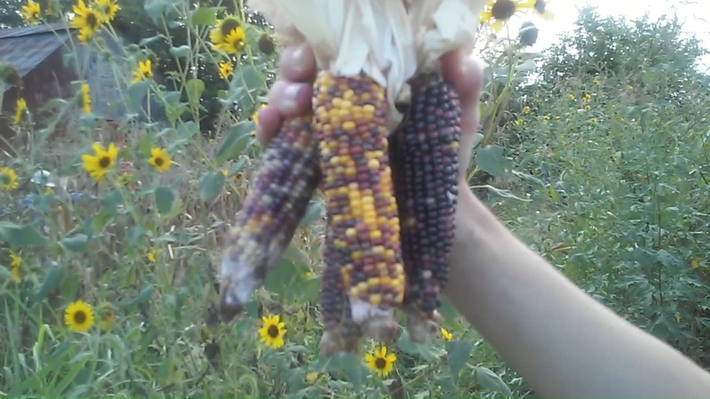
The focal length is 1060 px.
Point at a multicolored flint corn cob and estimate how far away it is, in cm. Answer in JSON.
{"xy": [358, 211], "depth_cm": 59.3}
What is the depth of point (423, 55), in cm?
64.4
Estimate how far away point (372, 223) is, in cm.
59.0
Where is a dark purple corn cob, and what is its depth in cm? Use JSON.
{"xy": [426, 197], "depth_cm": 62.7}
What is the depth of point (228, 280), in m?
0.608
